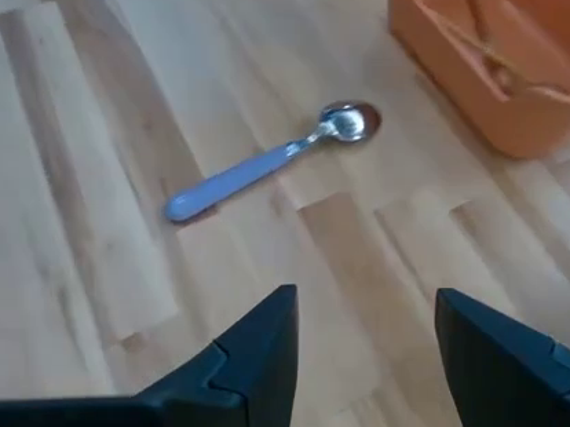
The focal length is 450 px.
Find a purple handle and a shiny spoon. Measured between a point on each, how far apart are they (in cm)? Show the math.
Purple handle: at (234, 179), depth ≈ 28.5 cm
Shiny spoon: at (350, 119), depth ≈ 31.7 cm
Offset in the image plane ≈ 8.8 cm
Depth offset = 31.7 − 28.5 = 3.2 cm
Straight-line distance = √(offset in the image plane² + depth offset²) = √(8.8² + 3.2²) = 9.4 cm
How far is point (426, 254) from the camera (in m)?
0.28
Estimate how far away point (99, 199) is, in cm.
27.5
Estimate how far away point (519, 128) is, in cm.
28.6
